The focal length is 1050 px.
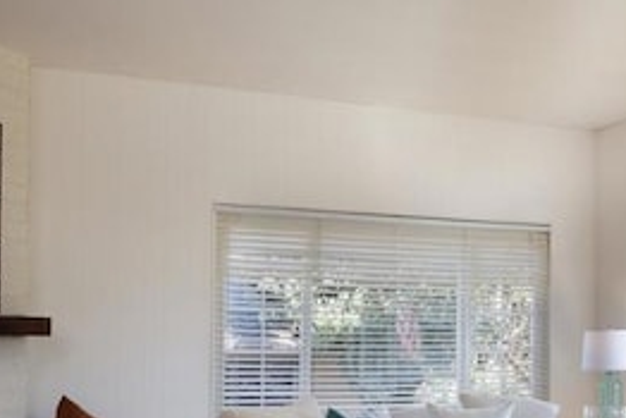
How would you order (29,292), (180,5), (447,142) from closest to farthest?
(180,5) < (29,292) < (447,142)

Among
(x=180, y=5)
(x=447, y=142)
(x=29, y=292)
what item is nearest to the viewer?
(x=180, y=5)

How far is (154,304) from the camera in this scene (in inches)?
240

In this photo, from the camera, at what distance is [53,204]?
595 cm

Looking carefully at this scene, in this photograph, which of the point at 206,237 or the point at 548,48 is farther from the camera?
the point at 206,237

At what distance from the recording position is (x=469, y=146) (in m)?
6.92

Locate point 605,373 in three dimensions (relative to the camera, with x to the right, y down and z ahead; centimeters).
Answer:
(193, 108, 667)

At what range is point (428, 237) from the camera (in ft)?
22.4

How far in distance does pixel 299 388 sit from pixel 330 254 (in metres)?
0.85

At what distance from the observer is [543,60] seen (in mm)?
5527

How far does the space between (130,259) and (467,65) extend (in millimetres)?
2168

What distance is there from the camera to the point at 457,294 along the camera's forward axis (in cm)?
685

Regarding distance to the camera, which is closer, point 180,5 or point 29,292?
point 180,5

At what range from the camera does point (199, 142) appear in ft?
20.6

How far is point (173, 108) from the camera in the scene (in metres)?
6.25

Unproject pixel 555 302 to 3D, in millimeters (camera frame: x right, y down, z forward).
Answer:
(1662, 633, 7034)

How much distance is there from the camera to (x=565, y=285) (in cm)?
706

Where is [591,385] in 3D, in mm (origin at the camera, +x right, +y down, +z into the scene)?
(1911, 1210, 6967)

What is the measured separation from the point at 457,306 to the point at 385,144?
1163 millimetres

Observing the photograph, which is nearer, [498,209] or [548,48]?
[548,48]

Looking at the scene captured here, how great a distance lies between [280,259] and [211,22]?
1.83 m

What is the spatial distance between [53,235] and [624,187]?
11.9 ft

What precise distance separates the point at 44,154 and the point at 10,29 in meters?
0.81
